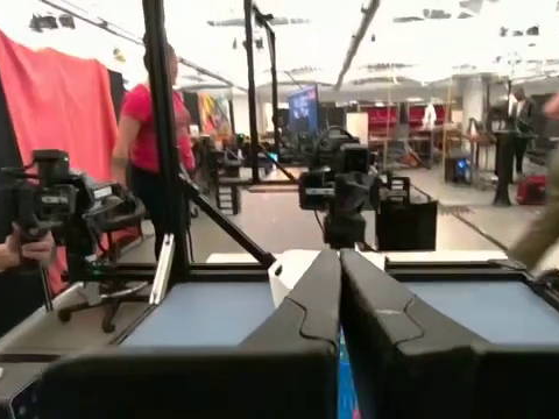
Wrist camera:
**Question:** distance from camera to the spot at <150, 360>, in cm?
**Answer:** 3.6 cm

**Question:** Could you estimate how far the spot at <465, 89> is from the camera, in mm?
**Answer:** 4764 mm

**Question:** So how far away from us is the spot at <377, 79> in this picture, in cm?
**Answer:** 476.1 cm

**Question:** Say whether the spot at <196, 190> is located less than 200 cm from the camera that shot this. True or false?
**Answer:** true

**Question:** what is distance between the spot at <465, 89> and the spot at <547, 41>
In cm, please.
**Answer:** 116.8 cm

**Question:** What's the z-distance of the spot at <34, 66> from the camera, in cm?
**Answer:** 255.7 cm

